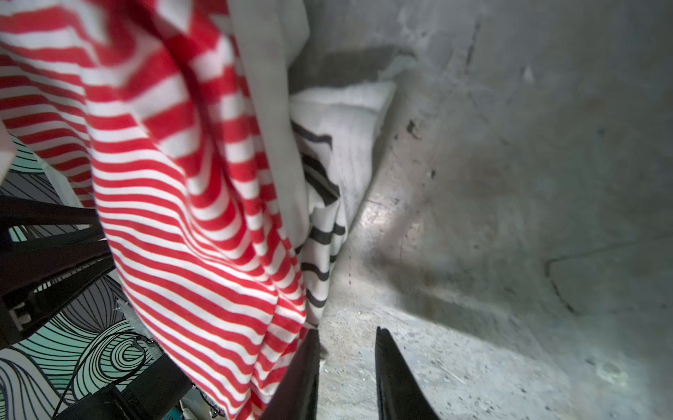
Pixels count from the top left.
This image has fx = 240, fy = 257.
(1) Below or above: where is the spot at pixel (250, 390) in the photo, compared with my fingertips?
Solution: below
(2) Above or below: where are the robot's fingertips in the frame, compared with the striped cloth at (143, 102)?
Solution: below
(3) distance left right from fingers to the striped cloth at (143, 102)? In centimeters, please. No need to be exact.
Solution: left 4
